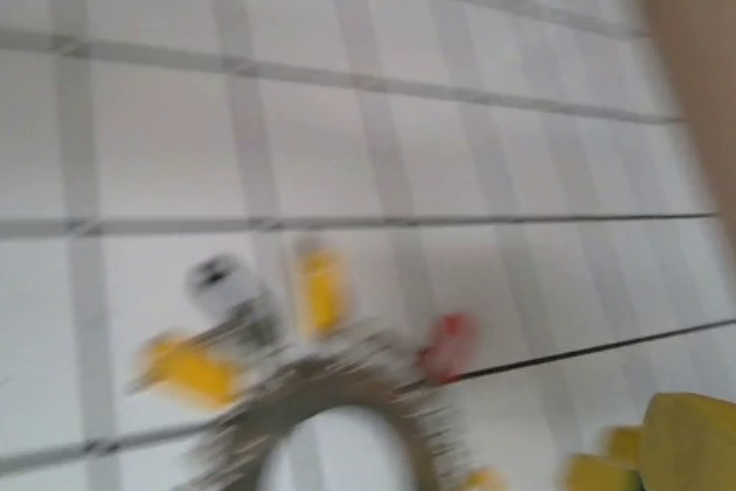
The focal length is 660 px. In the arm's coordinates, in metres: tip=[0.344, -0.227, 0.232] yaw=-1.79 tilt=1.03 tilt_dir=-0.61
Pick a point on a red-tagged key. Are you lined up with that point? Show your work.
Red-tagged key: at (453, 335)
Spot straight below the gripper: (22, 470)
Gap right in the image ≈ 0.239 m
Gap up in the image ≈ 0.082 m
Image right, in the arm's axes = (cos(yaw), sin(yaw)) = (cos(-1.79), sin(-1.79)) = (-0.217, -0.976)
Image up, in the arm's axes = (-sin(yaw), cos(yaw)) = (0.976, -0.217)
Move = gap right × image right + gap up × image up = 0.239 × (-0.217, -0.976) + 0.082 × (0.976, -0.217) = (0.028, -0.251) m
Target = tip + move = (0.344, -0.227) + (0.028, -0.251) = (0.372, -0.478) m
Distance to move = √(0.028² + (-0.251)²) = 0.253 m
Lined up (within 0.02 m)? 0.253 ≥ 0.02, so no
